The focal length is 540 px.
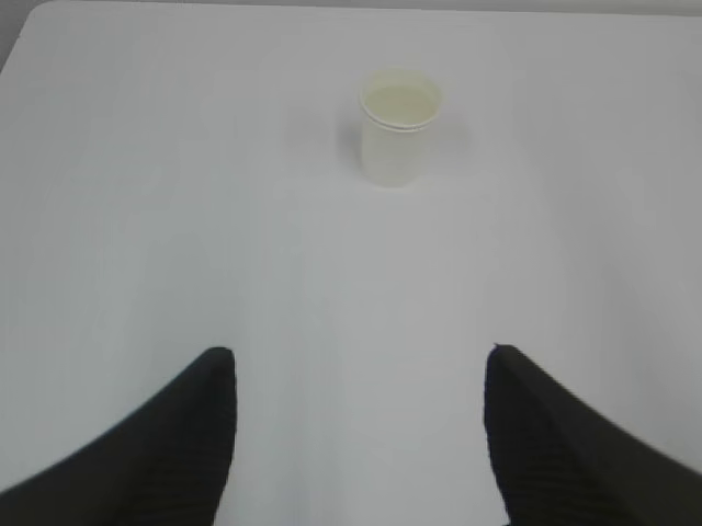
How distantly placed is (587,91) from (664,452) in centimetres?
38.7

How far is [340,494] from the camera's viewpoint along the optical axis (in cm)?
34.5

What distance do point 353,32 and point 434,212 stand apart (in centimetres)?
27.4

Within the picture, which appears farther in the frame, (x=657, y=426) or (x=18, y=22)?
(x=18, y=22)

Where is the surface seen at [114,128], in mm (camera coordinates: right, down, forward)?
(-225, -111, 518)

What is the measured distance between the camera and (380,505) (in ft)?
1.126

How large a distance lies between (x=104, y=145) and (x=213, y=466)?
1.554ft

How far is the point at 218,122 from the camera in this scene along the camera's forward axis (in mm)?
533

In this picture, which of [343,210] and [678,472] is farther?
[343,210]

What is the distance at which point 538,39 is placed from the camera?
647 mm

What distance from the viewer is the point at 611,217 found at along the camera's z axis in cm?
49.6

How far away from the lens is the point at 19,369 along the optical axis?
0.379 metres

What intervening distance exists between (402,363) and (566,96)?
0.370m

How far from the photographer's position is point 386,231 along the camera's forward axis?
470mm

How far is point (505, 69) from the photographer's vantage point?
61.0 cm

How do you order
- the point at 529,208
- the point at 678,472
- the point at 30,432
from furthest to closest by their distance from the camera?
1. the point at 529,208
2. the point at 30,432
3. the point at 678,472

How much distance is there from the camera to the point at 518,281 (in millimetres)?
449

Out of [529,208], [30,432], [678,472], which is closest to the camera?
[678,472]

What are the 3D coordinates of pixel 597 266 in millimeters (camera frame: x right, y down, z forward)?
(210, 18, 462)

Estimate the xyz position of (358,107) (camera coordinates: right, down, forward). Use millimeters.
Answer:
(7, -142, 560)

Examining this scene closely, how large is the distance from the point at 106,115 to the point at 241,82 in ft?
0.448

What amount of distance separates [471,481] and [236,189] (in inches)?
11.96

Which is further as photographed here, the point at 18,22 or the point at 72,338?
the point at 18,22
